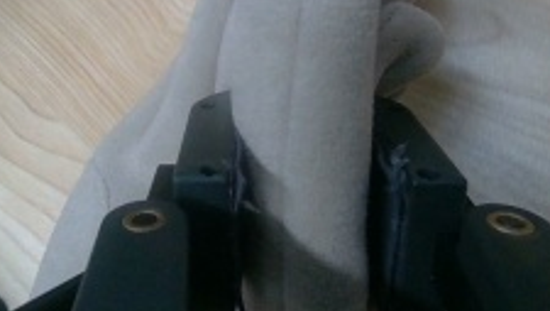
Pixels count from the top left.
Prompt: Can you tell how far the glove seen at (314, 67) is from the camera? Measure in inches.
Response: 3.3 inches

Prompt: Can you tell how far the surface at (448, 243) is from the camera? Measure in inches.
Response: 3.0 inches

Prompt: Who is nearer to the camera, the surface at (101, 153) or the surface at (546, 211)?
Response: the surface at (546, 211)

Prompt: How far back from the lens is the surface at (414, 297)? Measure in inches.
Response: 3.2 inches

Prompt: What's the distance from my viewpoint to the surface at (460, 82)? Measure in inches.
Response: 5.4 inches

